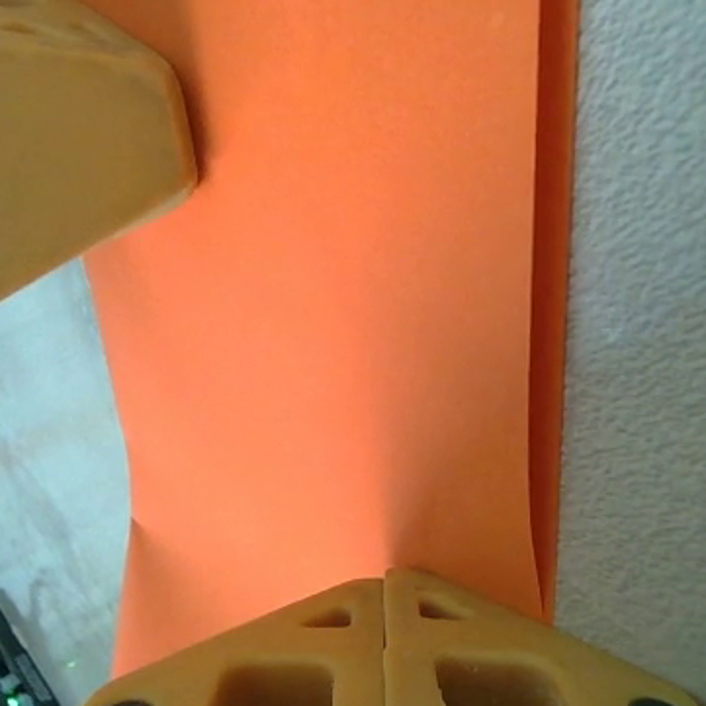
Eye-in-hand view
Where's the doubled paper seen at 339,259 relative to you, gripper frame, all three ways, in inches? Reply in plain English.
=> Approximately 0.2 inches to the left, 1.8 inches up and 0.0 inches forward.
